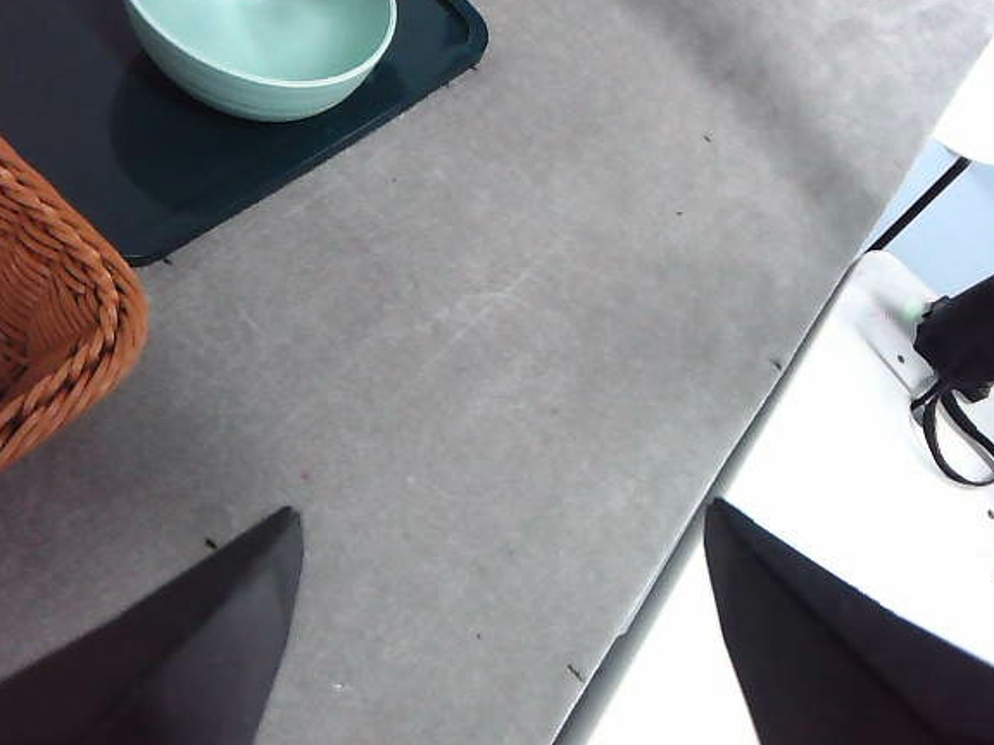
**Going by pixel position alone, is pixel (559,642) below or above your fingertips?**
below

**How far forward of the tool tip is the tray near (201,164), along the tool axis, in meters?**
0.258 meters

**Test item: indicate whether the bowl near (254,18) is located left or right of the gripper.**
left

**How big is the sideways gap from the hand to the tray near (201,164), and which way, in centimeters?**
14.0 centimeters left

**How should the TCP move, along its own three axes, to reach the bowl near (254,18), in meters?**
0.130 meters left, 0.083 meters up and 0.329 meters forward

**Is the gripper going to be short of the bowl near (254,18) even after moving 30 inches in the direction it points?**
no

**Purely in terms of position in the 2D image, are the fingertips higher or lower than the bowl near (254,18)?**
lower

